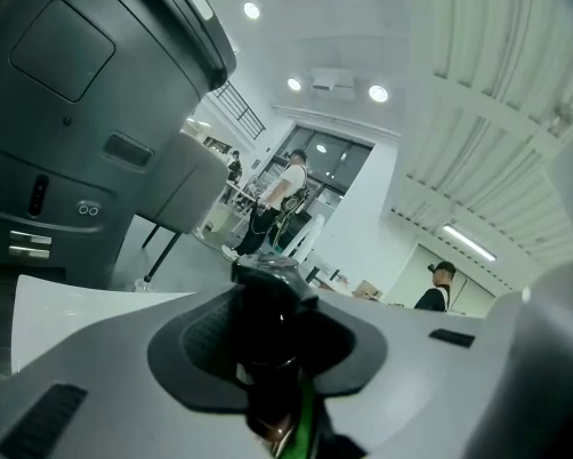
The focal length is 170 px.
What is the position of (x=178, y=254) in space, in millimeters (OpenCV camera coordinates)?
(-916, 238, 1315)

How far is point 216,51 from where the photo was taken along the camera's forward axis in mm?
215

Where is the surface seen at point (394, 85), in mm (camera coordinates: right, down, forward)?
(2585, -3107, 2782)

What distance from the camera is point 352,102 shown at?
157.88 inches

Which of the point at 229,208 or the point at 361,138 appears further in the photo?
the point at 361,138

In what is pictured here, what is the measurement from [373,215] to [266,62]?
5632 mm

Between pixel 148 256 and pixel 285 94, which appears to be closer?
pixel 148 256

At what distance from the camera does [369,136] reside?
4.50 metres

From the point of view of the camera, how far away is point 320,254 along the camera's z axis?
4731 mm

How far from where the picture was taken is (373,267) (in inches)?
167.26

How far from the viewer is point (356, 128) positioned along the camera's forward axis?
4627 mm

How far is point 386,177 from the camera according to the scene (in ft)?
14.17

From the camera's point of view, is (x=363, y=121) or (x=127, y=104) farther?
(x=363, y=121)

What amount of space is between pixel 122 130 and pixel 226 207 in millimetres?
2165

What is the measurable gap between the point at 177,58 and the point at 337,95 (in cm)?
551.5

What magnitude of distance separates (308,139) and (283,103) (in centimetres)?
184.9

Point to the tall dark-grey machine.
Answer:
(49, 111)

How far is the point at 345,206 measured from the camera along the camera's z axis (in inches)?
183.76
